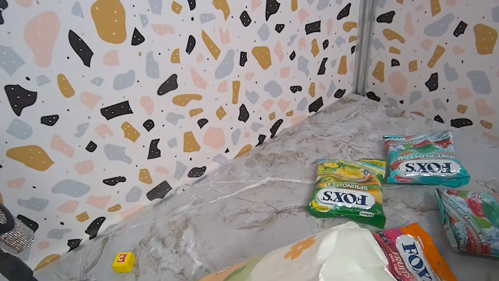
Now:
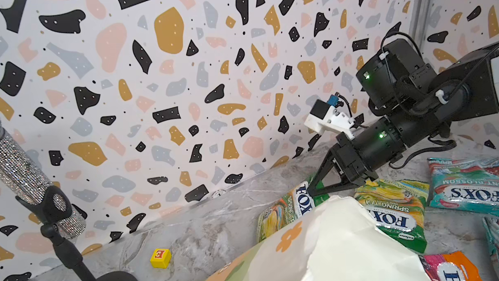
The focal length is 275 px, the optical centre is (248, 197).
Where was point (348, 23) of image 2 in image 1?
[299, 6]
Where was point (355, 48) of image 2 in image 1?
[308, 31]
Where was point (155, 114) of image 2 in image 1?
[103, 110]
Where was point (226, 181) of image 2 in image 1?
[189, 175]
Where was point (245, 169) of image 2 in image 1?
[208, 161]
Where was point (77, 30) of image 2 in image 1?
[0, 21]
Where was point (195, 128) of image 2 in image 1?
[150, 122]
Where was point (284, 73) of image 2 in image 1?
[239, 60]
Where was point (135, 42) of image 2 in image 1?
[71, 32]
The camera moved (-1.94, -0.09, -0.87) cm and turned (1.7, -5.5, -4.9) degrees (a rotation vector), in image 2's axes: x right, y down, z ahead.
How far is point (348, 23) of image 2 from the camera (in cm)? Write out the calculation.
In image 1: (299, 6)
Lens distortion: small, but non-square pixels can throw off triangulation
Estimated depth ~ 63.3 cm
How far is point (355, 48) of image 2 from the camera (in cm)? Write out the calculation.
In image 1: (308, 31)
Lens distortion: small, but non-square pixels can throw off triangulation
Estimated depth ~ 67.3 cm
